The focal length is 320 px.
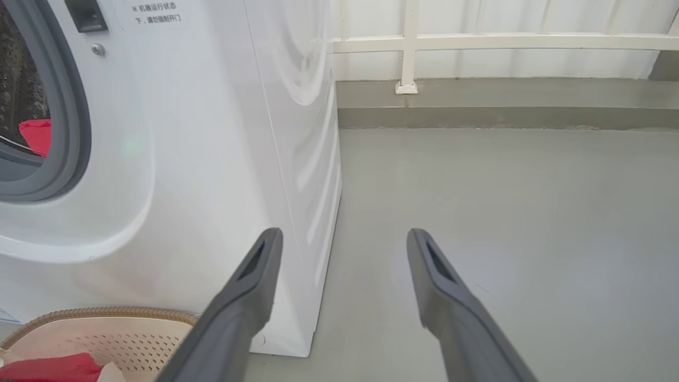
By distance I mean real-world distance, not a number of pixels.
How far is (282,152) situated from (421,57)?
1017 millimetres

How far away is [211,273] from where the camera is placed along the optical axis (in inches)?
13.23

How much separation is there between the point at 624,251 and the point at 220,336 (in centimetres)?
79.3

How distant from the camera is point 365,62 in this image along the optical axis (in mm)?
1157

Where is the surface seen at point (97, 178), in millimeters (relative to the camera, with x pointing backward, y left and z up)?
(-297, 233, 12)

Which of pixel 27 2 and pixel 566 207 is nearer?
pixel 27 2

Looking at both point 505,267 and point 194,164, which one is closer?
point 194,164

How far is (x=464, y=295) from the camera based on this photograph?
79mm

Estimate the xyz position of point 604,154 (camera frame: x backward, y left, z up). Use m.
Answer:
(-0.877, -0.735, 0.102)

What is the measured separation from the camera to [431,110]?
1.018m

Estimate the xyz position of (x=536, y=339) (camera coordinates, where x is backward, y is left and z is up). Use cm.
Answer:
(-47.1, -30.2, -22.9)

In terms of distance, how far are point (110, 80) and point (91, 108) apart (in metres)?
0.037

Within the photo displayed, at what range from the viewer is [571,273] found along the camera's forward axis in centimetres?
56.8

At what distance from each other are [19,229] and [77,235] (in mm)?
82

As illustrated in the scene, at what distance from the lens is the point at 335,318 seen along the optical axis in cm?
51.8

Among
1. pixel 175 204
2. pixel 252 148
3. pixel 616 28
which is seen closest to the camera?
pixel 252 148

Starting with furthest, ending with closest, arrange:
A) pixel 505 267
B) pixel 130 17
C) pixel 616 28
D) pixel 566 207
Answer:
pixel 616 28
pixel 566 207
pixel 505 267
pixel 130 17

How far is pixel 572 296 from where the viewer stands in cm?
52.8

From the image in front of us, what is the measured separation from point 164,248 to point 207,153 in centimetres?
14.2

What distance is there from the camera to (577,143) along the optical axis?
3.053 ft

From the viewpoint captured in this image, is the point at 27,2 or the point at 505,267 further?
the point at 505,267

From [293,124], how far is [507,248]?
1.665 ft

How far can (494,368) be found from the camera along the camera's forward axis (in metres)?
0.061
